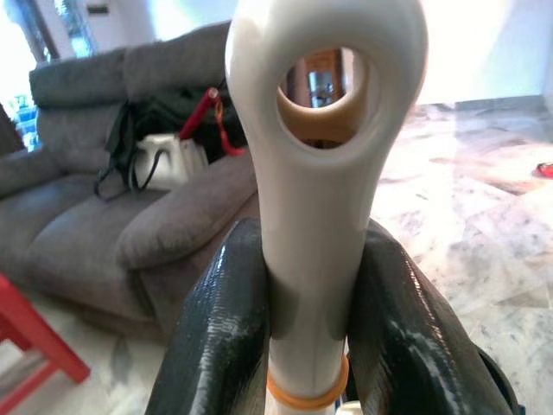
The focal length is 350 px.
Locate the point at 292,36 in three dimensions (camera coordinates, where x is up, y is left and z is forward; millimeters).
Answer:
(31, -2, 64)

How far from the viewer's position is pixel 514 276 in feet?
3.669

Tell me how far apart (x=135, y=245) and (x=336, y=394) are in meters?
0.779

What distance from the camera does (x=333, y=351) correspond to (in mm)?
86

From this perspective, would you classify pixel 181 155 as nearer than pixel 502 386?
No

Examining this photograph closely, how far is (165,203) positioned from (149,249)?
0.402ft

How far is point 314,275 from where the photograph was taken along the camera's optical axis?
2.66 inches

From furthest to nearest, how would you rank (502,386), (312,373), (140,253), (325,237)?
(140,253)
(502,386)
(312,373)
(325,237)

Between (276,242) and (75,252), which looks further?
(75,252)

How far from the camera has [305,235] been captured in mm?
63

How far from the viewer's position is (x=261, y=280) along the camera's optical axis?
0.222 ft

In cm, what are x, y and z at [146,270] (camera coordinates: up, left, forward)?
(-15.5, 32.1, 84.7)

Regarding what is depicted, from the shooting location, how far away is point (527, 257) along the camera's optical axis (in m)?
1.181

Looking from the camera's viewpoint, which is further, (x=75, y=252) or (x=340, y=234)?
(x=75, y=252)

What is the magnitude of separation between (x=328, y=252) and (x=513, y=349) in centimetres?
109.6

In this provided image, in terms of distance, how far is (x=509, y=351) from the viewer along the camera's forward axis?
905 millimetres

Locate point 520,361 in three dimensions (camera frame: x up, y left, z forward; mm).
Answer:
(-391, -606, 878)

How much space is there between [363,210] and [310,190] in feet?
0.038

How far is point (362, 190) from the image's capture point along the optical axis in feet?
0.198

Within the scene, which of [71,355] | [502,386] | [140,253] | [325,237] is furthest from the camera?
[71,355]

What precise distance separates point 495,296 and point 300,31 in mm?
1234

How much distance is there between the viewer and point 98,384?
105.3 cm

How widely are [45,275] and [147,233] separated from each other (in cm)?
50.1
